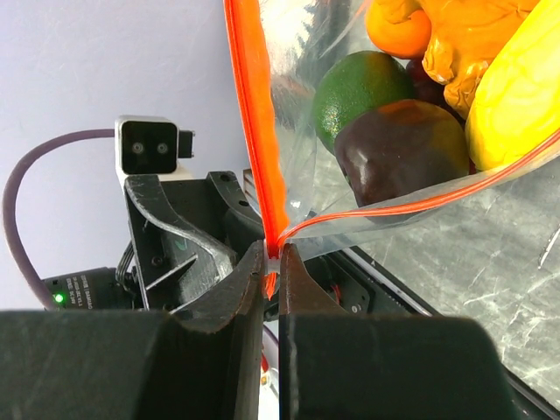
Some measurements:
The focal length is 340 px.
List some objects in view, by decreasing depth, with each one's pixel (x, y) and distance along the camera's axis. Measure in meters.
orange fruit: [409, 39], 0.205 m
dark purple fruit: [403, 147], 0.184 m

